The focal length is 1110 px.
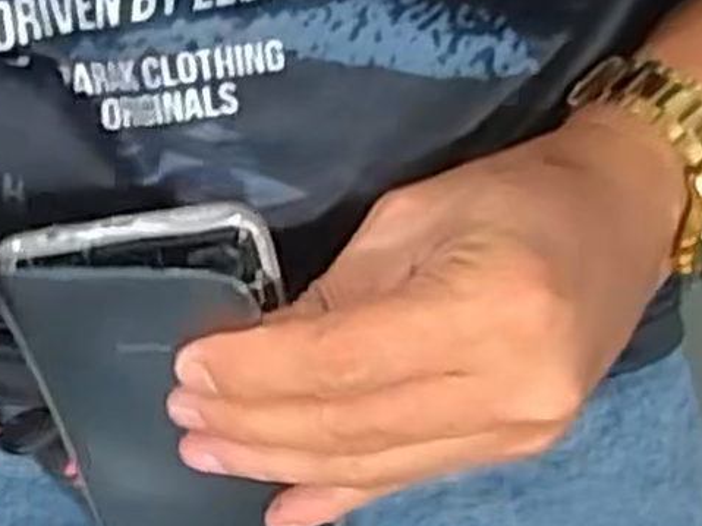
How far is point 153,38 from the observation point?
30.5cm

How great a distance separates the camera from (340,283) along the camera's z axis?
0.962 ft

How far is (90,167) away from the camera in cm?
31.0

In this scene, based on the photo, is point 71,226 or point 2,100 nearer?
point 71,226

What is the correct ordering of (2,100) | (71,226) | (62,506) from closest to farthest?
(71,226), (2,100), (62,506)

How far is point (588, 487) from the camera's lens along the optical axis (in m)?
0.390

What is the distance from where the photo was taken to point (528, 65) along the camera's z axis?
325mm

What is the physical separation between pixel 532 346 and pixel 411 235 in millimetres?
47

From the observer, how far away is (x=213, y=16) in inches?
12.16

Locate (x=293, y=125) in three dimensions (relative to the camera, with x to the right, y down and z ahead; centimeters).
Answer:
(-1.6, -3.9, 31.6)

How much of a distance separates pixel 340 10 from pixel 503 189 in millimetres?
72

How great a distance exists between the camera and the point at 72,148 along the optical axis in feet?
1.016

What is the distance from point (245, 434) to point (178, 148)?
8.4cm

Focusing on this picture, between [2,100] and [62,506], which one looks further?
[62,506]

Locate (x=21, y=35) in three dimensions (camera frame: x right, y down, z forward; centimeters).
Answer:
(-8.6, -5.9, 28.4)

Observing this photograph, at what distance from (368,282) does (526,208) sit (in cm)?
4.4

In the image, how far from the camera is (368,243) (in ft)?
0.967

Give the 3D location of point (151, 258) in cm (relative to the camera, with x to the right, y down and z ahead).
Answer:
(-5.2, -0.1, 28.6)

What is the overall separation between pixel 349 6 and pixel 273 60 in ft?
0.085

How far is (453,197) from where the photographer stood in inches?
11.46

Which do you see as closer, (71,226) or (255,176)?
(71,226)

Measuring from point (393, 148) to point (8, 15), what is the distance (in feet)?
0.367

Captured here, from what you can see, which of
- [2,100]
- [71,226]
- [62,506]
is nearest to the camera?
[71,226]
